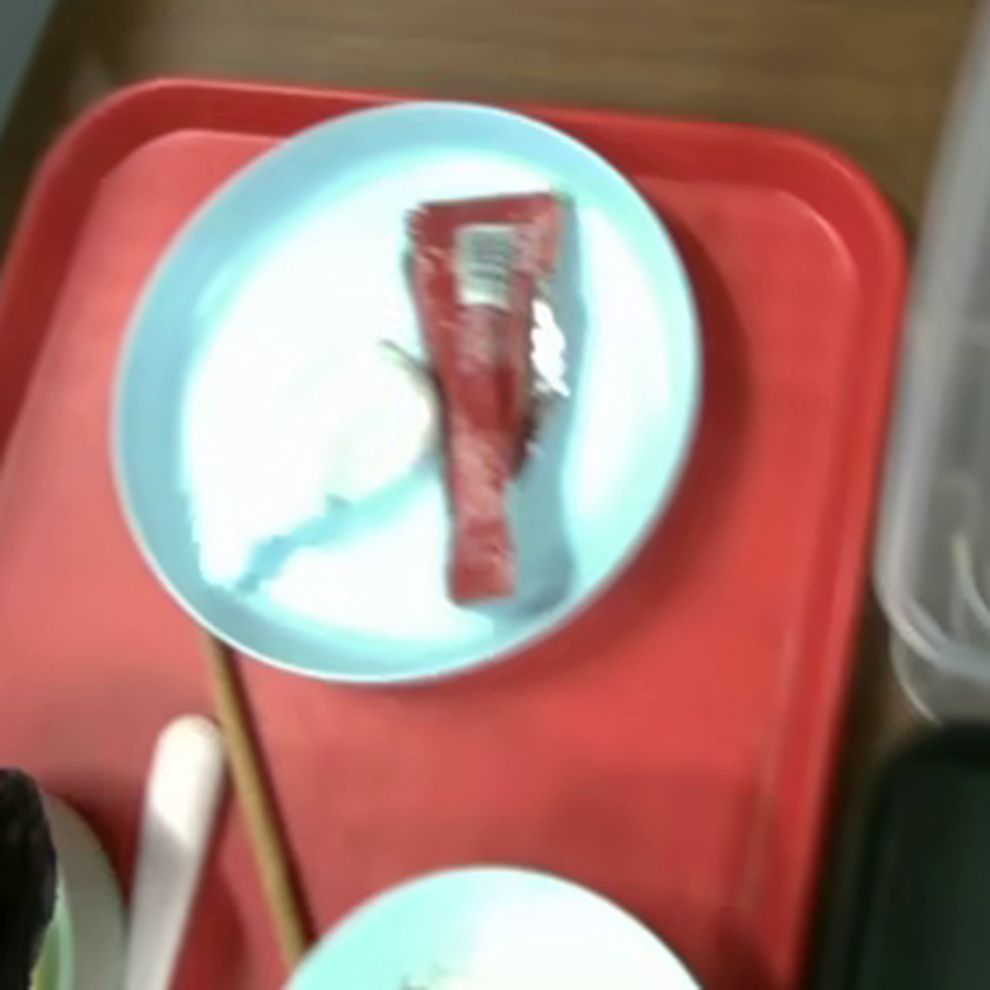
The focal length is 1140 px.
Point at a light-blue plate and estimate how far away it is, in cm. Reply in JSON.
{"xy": [274, 295], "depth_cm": 38.0}
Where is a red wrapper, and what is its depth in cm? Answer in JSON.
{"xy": [484, 239], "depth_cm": 36.2}
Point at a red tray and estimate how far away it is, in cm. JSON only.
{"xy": [610, 764], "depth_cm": 32.1}
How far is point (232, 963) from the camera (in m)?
0.324
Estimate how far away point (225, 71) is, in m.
0.420
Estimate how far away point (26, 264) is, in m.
0.395
